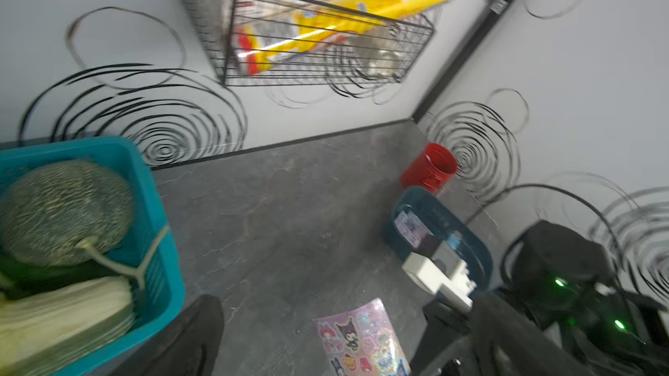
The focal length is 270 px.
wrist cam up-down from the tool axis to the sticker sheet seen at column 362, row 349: 184mm down
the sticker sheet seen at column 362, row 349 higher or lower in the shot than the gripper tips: lower
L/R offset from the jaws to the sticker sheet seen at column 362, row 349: 17mm to the right
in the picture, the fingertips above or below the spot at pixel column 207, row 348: above
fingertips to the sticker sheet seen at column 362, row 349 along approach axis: 87mm
